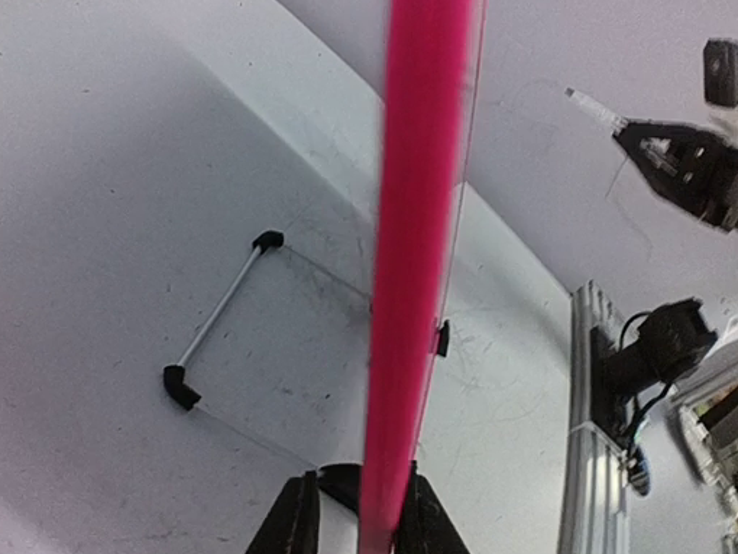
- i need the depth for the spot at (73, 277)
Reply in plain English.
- Roughly 23.7 cm.
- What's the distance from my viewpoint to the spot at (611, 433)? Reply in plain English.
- I'd estimate 51.4 cm.
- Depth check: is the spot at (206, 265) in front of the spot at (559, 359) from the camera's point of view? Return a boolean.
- True
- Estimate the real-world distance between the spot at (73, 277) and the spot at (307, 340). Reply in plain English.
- ~15.7 cm
